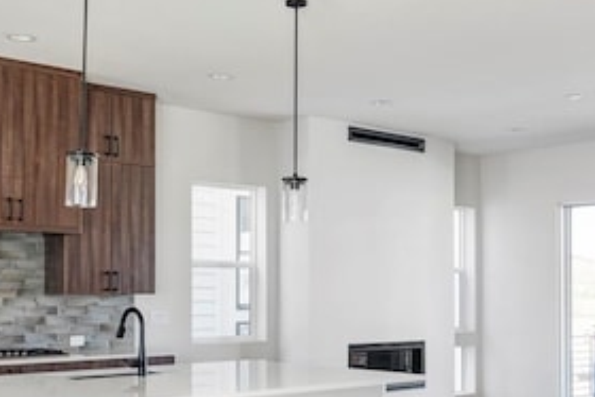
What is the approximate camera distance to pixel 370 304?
7.71 metres

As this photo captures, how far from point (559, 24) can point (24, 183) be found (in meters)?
3.37

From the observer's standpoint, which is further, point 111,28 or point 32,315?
point 32,315

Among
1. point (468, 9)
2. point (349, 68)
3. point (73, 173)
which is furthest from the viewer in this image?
point (349, 68)

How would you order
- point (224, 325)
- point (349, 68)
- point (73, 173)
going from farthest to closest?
point (224, 325) > point (349, 68) > point (73, 173)

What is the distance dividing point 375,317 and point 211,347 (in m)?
1.54

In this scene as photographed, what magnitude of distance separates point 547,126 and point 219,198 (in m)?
2.94

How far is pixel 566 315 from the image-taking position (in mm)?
8747

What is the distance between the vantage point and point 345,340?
746cm

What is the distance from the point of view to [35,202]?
18.8ft

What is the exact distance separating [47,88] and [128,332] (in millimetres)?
1899

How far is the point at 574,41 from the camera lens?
522 centimetres

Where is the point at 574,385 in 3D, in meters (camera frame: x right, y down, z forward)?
(2.74, 1.85, 8.66)

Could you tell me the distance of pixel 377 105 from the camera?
6985mm

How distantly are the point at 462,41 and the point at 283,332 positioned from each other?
307 cm

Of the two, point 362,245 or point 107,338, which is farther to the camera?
point 362,245

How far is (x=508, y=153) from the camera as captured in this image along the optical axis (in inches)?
367

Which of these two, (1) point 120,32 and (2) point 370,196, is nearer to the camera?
(1) point 120,32

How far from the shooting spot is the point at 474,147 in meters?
9.03

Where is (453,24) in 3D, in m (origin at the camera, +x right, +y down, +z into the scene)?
(0.84, -0.93, 4.92)

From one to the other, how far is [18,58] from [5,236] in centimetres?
123

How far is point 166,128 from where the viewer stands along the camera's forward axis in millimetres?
6952

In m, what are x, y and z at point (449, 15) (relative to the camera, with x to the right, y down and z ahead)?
(0.80, -0.95, 4.76)
